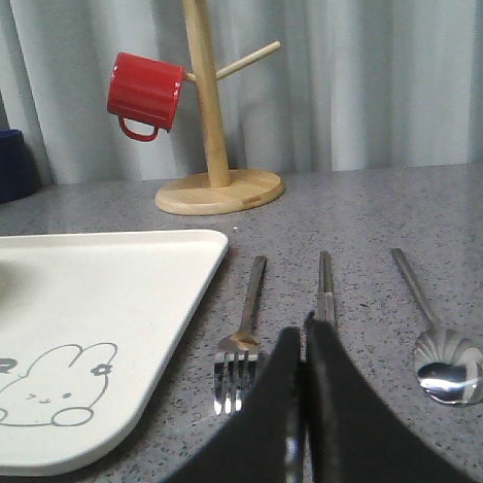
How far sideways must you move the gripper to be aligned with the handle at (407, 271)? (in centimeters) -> Right by 7.7 cm
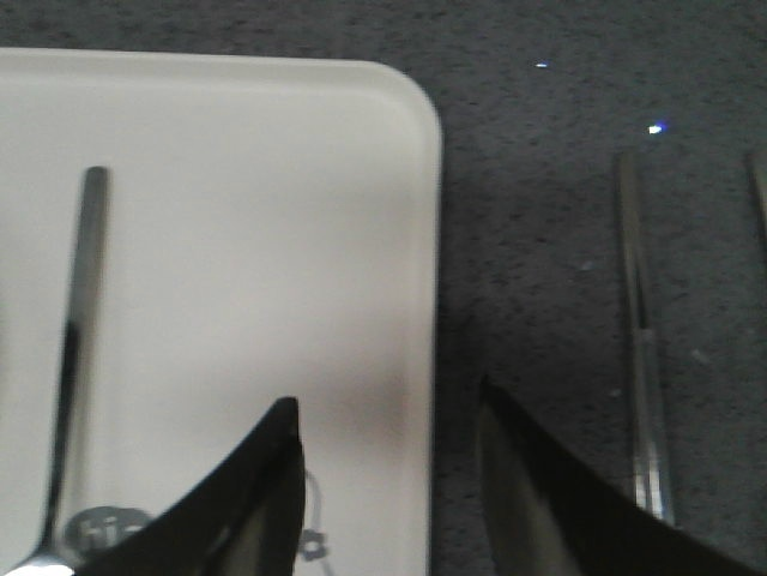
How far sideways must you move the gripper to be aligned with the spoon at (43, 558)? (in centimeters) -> Left by 12.2 cm
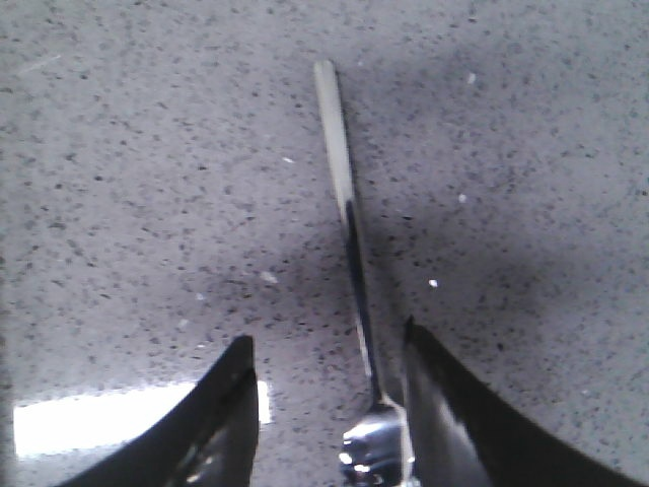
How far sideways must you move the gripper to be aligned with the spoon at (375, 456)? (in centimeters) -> Right by 1.8 cm
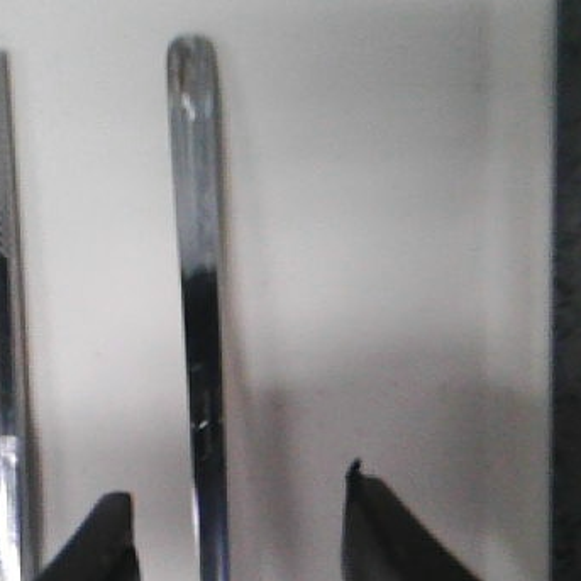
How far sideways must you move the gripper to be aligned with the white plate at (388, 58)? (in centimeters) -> Right by 2.7 cm
